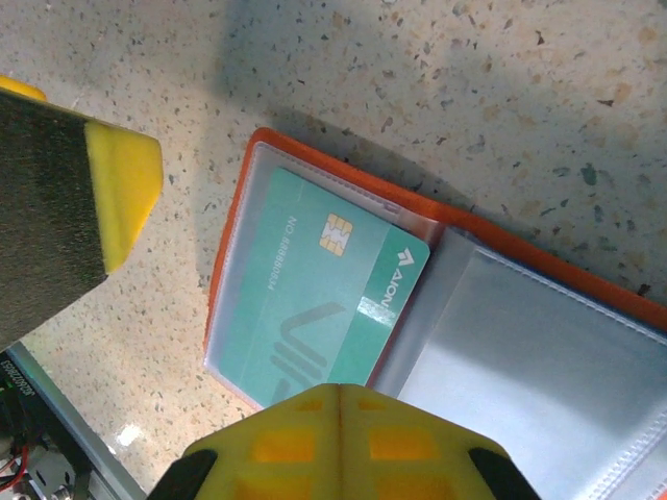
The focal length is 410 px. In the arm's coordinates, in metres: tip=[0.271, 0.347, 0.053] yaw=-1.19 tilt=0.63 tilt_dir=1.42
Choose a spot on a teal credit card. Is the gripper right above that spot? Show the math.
Teal credit card: at (319, 302)
Going straight down, the gripper lands at: (394, 360)
Gap right in the picture ≈ -0.025 m
Gap up in the picture ≈ 0.013 m
Picture right, in the arm's axes = (cos(yaw), sin(yaw)) = (cos(-1.19), sin(-1.19)) = (0.372, -0.928)
Picture up, in the arm's axes = (-sin(yaw), cos(yaw)) = (0.928, 0.372)
Move = gap right × picture right + gap up × picture up = -0.025 × (0.372, -0.928) + 0.013 × (0.928, 0.372) = (0.003, 0.028) m
Goal = tip + move = (0.271, 0.347) + (0.003, 0.028) = (0.274, 0.375) m
Distance to move = √(0.003² + 0.028²) = 0.028 m
Lined up (within 0.02 m)? 0.028 ≥ 0.02, so no
